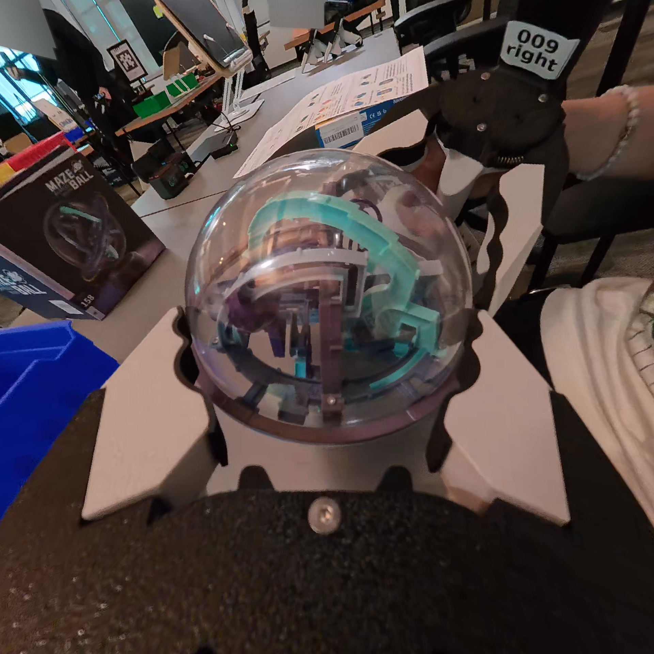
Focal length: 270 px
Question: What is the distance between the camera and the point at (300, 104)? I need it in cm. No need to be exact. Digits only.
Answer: 68

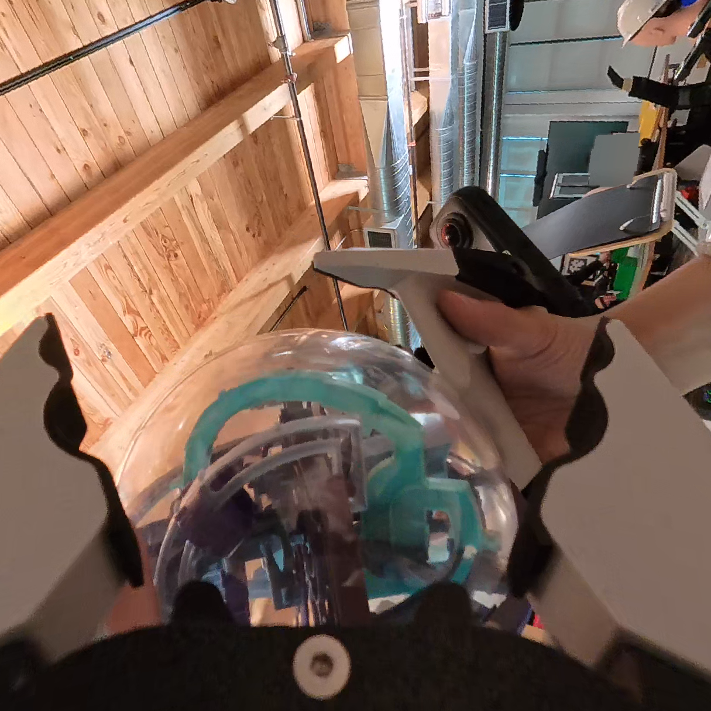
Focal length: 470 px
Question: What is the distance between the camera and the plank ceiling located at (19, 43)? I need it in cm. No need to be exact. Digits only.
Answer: 200

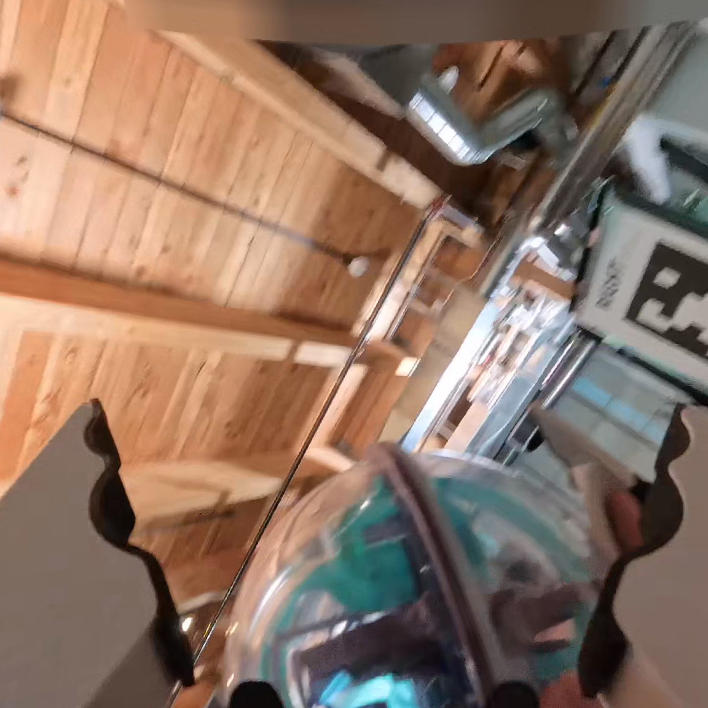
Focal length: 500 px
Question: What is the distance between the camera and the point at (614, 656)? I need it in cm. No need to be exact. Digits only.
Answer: 6

